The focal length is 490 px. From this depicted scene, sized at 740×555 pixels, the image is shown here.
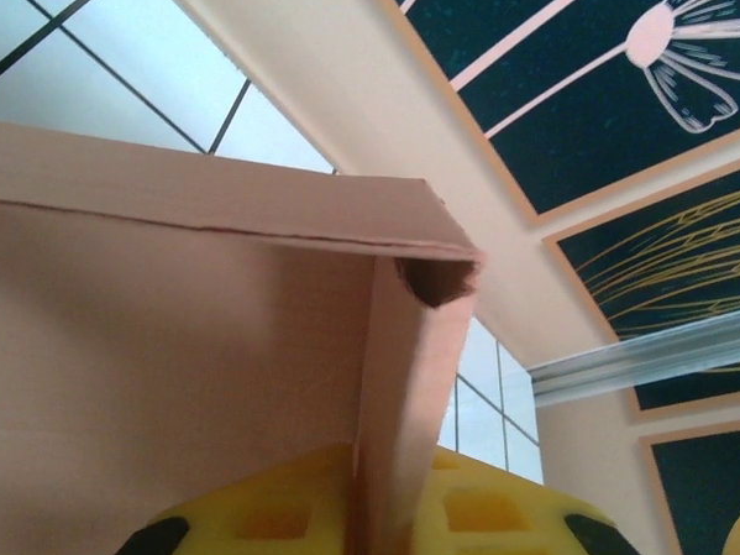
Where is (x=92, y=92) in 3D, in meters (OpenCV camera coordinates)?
(-0.145, -0.097, 0.252)

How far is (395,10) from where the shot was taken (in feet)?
1.173

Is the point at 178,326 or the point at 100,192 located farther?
the point at 178,326

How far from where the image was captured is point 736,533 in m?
0.480

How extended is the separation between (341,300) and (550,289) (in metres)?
0.500

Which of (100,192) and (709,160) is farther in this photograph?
(709,160)

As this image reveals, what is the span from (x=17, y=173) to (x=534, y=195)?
0.458 metres

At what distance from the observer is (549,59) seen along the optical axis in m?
0.375

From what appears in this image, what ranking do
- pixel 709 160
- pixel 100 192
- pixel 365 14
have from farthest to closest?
1. pixel 709 160
2. pixel 365 14
3. pixel 100 192

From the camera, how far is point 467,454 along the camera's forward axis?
1.422 ft

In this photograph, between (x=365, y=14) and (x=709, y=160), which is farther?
(x=709, y=160)

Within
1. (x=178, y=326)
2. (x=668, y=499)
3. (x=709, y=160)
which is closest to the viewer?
(x=178, y=326)

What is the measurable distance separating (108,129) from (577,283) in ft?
1.590

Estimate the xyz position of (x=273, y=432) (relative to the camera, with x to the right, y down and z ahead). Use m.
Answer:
(-0.025, 0.041, 0.128)

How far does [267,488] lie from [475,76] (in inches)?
15.10

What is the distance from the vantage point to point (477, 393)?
495 mm

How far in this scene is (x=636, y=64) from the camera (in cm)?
37.3

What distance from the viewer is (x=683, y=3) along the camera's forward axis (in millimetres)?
341

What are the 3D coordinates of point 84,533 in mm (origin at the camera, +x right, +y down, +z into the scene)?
(-83, 74, 137)

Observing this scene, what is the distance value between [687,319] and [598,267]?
6.00 inches

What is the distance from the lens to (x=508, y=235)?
0.506 m

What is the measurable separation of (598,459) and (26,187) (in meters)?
0.666

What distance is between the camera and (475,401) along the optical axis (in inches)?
19.00
